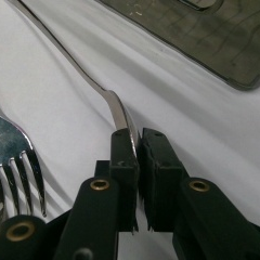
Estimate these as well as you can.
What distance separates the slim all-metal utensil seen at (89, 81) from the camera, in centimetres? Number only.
13.1
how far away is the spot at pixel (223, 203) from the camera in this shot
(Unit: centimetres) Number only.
6.3
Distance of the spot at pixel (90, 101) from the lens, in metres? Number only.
0.125
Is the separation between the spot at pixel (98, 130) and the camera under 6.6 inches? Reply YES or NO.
YES
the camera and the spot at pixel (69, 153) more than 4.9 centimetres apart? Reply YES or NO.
YES
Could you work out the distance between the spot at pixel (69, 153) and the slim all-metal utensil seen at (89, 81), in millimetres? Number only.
43
